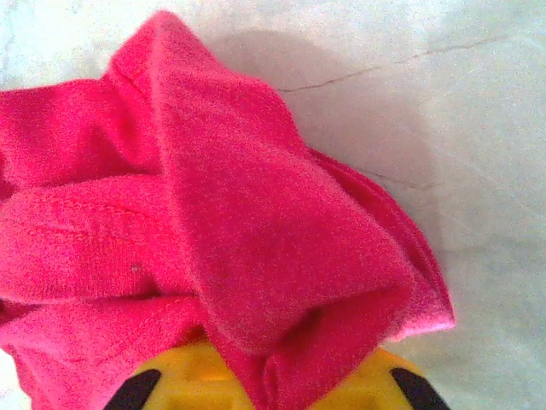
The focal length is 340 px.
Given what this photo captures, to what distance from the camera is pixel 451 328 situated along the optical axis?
0.074m

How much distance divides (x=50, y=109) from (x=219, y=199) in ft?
0.213

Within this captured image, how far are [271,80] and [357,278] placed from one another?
47 mm

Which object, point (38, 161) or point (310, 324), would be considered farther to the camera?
point (38, 161)

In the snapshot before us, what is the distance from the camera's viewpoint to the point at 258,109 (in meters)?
0.069

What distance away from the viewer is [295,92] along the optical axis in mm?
74

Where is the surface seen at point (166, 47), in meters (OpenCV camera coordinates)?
(-0.022, -0.034, 0.070)

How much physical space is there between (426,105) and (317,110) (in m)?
0.022

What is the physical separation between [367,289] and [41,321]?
10.6 centimetres

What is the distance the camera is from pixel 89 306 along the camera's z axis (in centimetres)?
9.8

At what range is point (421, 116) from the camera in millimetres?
63

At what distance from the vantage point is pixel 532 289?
6.3 centimetres

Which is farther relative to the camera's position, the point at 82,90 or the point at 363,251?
the point at 82,90

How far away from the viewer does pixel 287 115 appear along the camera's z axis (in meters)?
0.070

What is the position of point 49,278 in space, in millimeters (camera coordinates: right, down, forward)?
(-62, 20, 93)

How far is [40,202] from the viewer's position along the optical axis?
0.093 meters

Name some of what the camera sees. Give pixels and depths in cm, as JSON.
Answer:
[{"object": "cloth", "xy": [213, 213], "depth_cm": 6.3}]
